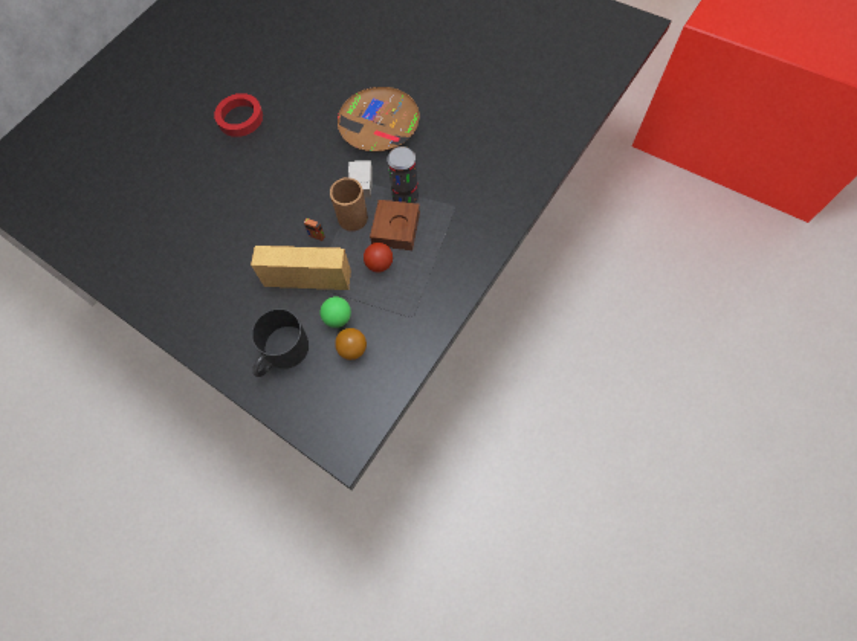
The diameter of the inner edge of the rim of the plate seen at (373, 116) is 0.18 m.
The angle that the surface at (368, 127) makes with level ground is 0 deg.
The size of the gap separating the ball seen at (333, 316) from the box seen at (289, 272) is 0.03 m.
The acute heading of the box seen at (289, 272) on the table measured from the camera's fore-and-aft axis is 83 deg.
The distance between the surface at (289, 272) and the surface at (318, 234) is 0.12 m.
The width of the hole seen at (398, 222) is 0.04 m.
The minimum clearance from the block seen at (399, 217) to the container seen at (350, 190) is 0.02 m.
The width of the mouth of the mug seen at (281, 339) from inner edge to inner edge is 0.08 m.
